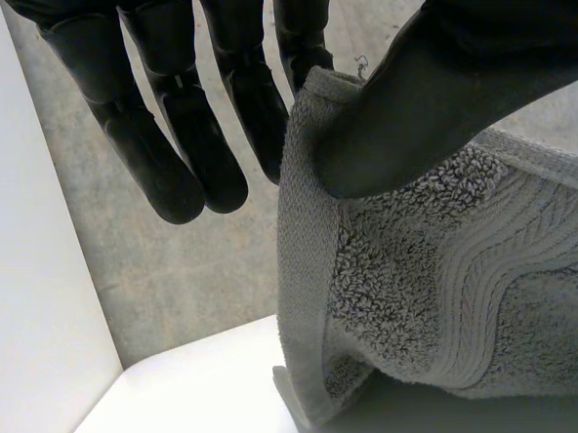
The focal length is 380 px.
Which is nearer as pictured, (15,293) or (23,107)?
(15,293)

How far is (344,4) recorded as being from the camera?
67.9 centimetres

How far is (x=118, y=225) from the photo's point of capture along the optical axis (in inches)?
25.53

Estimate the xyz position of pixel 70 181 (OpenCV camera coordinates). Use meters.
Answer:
(-0.370, -0.059, 0.642)

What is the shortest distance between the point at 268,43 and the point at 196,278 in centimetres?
42.6

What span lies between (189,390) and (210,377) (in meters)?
0.031

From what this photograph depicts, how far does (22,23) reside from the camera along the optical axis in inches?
24.87

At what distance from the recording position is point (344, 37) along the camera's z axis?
681mm

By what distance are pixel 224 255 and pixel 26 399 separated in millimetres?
336

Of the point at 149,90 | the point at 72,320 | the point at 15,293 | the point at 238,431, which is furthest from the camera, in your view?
the point at 149,90

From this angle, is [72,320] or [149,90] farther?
[149,90]

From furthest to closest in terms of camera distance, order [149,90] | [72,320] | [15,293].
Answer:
[149,90] → [72,320] → [15,293]

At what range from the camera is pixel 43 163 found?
23.72 inches

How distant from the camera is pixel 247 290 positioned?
2.193ft

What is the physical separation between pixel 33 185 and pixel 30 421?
321 mm

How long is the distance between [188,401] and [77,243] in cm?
34.2

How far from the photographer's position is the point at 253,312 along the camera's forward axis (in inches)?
26.29

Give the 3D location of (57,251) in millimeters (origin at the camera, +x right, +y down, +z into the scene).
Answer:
(-343, 51, 559)

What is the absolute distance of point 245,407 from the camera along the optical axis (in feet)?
1.330

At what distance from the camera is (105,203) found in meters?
0.647

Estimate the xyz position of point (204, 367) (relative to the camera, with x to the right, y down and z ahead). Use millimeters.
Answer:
(-119, 212, 535)

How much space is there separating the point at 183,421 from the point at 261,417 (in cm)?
9.6
